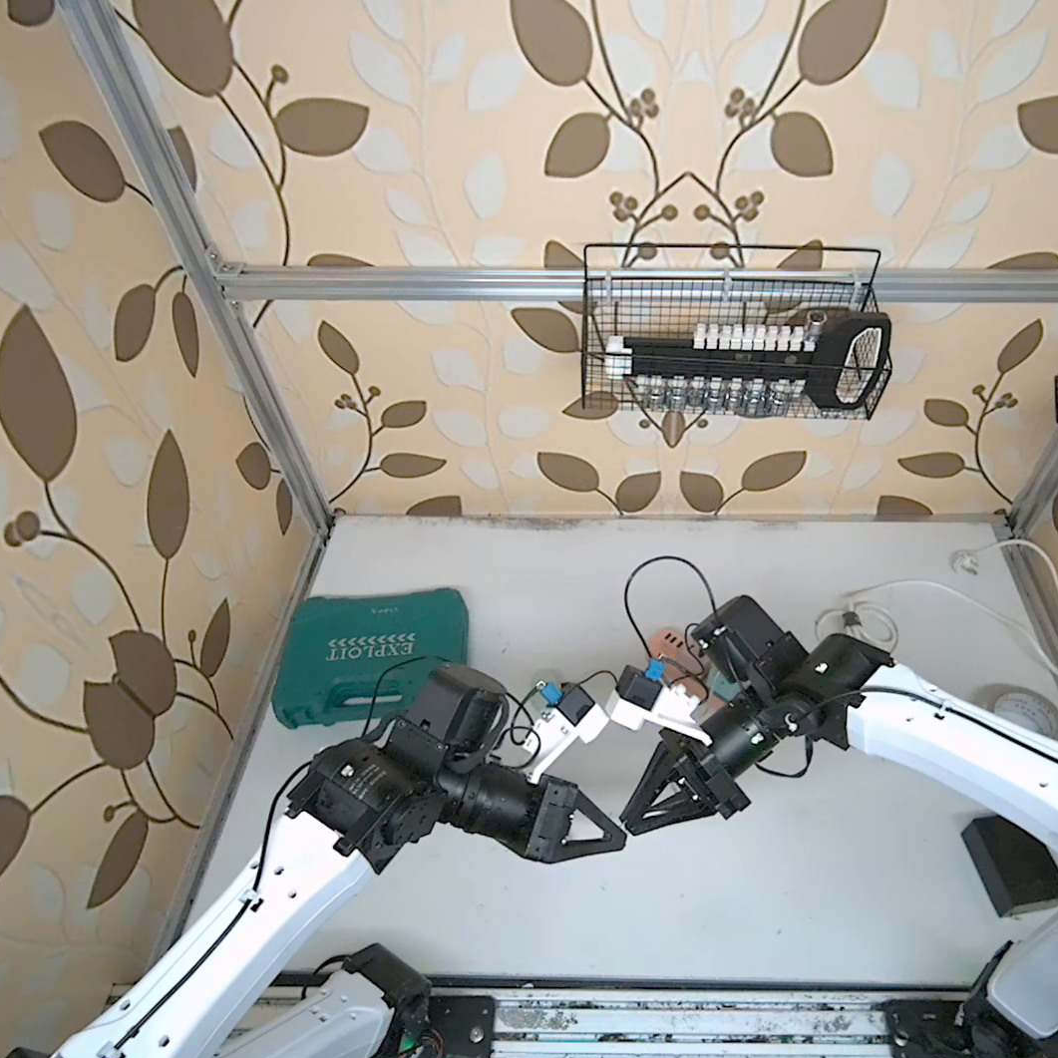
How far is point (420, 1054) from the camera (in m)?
0.736
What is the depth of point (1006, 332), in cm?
100.4
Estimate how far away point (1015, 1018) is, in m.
0.624
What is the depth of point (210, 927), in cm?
44.2
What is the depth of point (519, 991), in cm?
79.2
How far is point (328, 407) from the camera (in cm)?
109.3
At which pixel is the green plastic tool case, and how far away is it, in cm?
(337, 661), 99.5 cm
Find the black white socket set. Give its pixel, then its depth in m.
(836, 359), 0.855 m
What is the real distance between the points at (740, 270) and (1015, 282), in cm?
34.7
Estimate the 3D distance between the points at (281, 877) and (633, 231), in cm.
79.6
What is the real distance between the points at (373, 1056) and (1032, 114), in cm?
114.8
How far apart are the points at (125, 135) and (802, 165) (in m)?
0.746
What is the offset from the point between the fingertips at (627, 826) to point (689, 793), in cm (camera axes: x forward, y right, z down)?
-1.3, 5.4, -3.3
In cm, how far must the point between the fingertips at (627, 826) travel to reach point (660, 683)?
13.6
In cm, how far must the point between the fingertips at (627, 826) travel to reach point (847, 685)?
23.8
